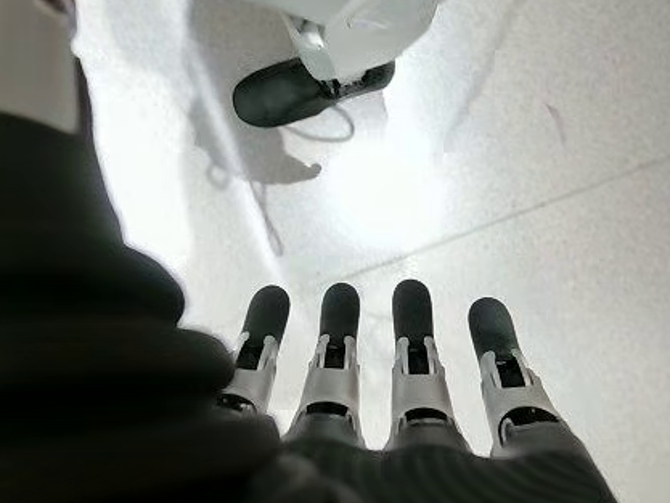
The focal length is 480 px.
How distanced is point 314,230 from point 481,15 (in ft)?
0.95

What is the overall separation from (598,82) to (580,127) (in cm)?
5.1

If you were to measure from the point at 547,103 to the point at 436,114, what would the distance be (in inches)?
4.76

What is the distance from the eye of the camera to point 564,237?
0.52 meters

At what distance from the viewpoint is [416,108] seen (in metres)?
0.50

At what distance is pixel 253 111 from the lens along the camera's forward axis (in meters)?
0.47

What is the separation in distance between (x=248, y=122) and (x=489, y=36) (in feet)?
0.89

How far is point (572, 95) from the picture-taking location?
497 millimetres

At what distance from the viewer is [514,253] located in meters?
0.52

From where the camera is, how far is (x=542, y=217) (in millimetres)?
514

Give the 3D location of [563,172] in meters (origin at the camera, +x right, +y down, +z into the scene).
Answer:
(0.249, -0.086, 0.507)

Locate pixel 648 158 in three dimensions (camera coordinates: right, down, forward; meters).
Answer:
(0.344, -0.103, 0.504)

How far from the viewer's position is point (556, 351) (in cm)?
53.0

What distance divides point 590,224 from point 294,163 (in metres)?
0.33

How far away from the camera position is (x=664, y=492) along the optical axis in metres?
0.55

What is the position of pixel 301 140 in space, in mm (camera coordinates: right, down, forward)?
(-36, -118, 496)

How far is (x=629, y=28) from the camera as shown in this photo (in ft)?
1.60

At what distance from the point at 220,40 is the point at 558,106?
363 mm
